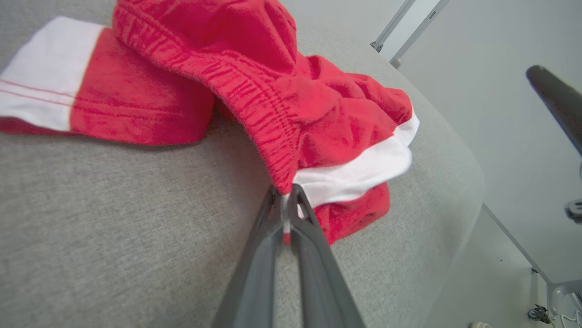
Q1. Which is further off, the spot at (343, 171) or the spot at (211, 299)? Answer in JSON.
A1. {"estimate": "spot at (343, 171)"}

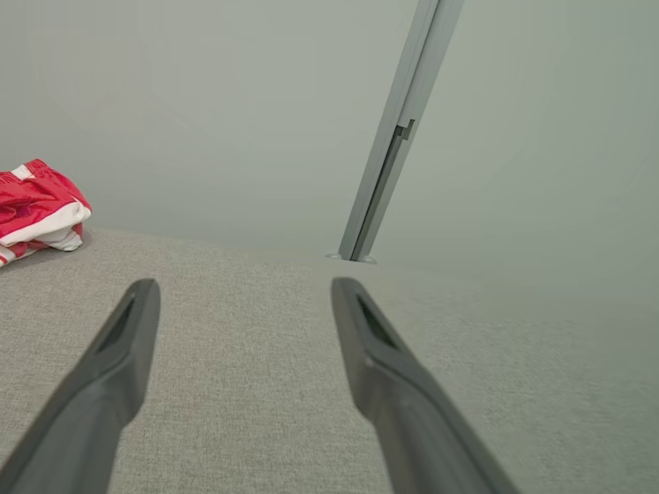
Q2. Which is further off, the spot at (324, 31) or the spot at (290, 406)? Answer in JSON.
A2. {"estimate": "spot at (324, 31)"}

